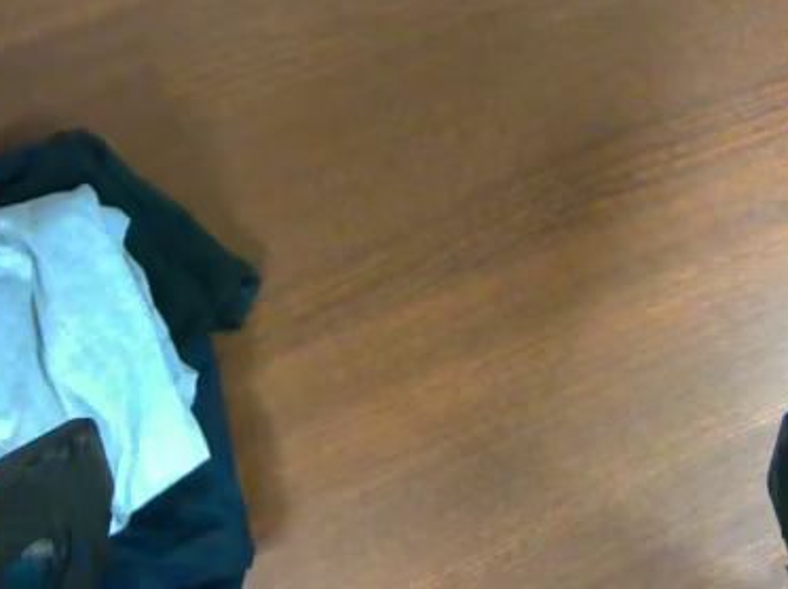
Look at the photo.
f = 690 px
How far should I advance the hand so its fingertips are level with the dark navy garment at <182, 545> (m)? 0.179 m.
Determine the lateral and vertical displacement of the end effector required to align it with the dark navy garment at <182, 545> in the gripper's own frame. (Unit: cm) Left by 14.2 cm, down by 25.2 cm.
